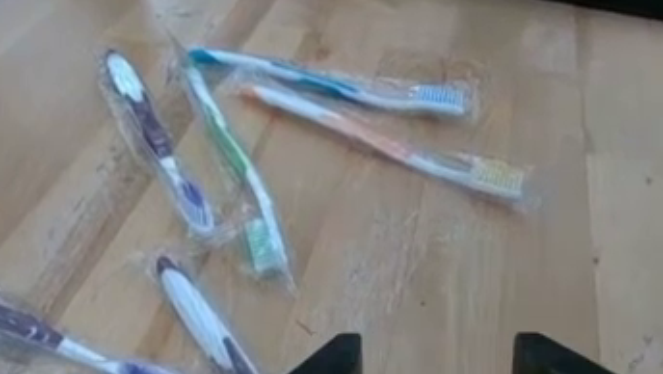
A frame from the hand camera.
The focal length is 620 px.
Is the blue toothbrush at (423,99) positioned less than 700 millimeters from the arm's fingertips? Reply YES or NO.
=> YES
